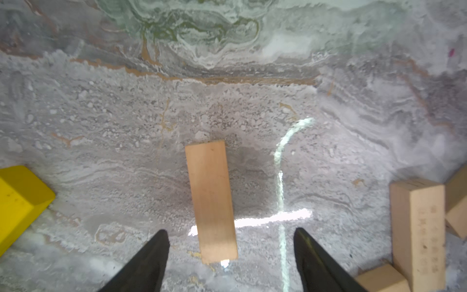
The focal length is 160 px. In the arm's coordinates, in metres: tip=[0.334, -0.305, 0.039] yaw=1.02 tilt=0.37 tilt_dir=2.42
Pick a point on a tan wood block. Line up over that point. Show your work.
Tan wood block: pixel (210, 199)
Spot straight below the gripper: (230, 225)
Gap right in the image ≈ -0.013 m
Gap up in the image ≈ 0.017 m
Image right, in the arm's axes = (cos(yaw), sin(yaw)) = (cos(1.02), sin(1.02)) = (0.523, 0.852)
Image up, in the arm's axes = (-sin(yaw), cos(yaw)) = (-0.852, 0.523)
Move = gap right × image right + gap up × image up = -0.013 × (0.523, 0.852) + 0.017 × (-0.852, 0.523) = (-0.021, -0.002) m
New position = tip + move = (0.334, -0.305) + (-0.021, -0.002) = (0.313, -0.307) m
Distance to move = √((-0.021)² + (-0.002)²) = 0.021 m
Lined up to begin with (within 0.02 m)? 0.021 ≥ 0.02, so no
